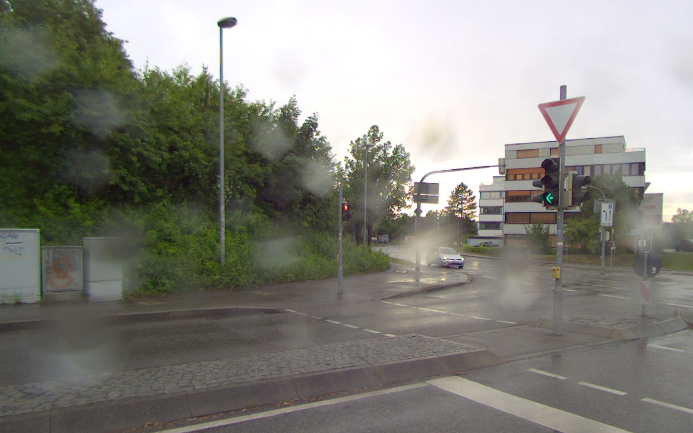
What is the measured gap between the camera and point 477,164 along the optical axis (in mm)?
29972

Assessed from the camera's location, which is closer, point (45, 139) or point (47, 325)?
point (47, 325)

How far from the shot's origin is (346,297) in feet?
44.6

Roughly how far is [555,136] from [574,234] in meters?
54.9

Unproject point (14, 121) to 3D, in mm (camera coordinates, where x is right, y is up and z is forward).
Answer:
(-8695, 2366, 13423)

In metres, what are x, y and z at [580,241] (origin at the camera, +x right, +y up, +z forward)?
(29.84, -2.95, 59.03)

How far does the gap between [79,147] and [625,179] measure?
67040 millimetres

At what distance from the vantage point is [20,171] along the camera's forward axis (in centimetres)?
1379

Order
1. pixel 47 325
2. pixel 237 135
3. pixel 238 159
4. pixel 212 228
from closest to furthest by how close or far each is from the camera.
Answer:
pixel 47 325 → pixel 212 228 → pixel 237 135 → pixel 238 159

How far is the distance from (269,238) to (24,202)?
26.0 ft

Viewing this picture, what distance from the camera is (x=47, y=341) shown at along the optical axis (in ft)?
35.6

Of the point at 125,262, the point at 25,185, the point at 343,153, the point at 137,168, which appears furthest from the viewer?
the point at 343,153

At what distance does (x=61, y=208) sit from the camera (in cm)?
1417

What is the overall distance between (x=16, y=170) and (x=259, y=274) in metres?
7.26

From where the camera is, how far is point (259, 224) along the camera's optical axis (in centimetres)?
2028

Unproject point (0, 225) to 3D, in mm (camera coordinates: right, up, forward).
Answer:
(-7266, -205, 10640)

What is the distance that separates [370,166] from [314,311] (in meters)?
37.7

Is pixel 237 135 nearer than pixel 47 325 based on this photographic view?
No

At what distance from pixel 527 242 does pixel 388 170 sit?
27.9 m

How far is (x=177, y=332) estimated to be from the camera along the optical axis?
13.7 metres

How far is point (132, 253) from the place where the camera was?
14.0 metres

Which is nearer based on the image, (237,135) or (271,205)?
(237,135)

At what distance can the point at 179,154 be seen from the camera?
17.8 m
